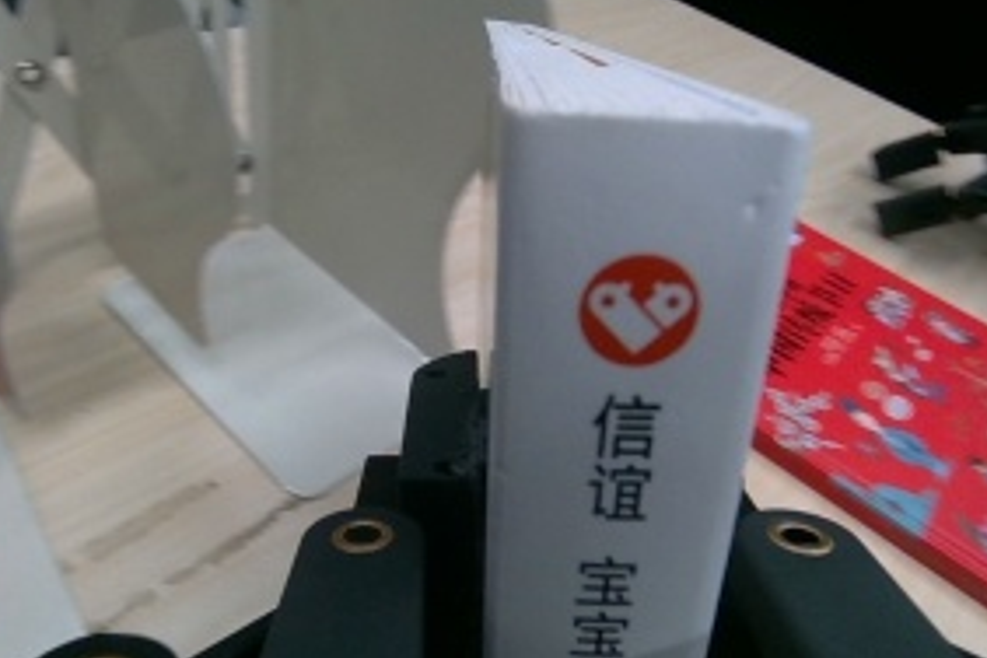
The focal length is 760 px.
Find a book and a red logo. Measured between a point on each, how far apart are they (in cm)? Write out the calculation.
Book: at (645, 169), depth: about 4.5 cm
Red logo: at (642, 302), depth: about 4.8 cm
Difference in the image plane: about 0.8 cm
Depth difference = 4.8 - 4.5 = 0.3 cm
Distance = sqrt(difference in the image plane^2 + depth difference^2) = sqrt(0.8^2 + 0.3^2) = 0.9 cm
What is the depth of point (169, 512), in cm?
24.9
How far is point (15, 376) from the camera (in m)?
0.276
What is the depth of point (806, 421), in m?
0.318
